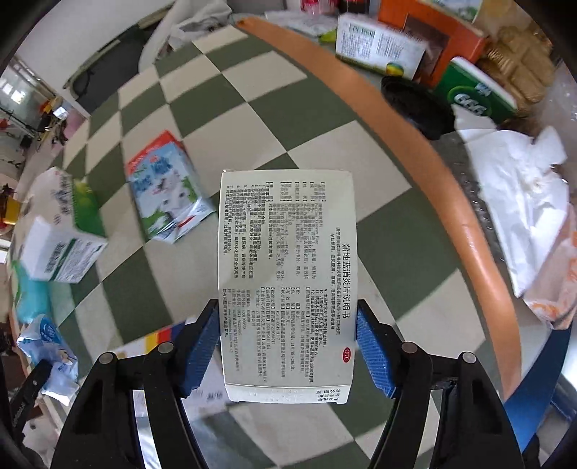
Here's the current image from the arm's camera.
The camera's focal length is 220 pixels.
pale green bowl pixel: not in the image
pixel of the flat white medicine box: <286, 260>
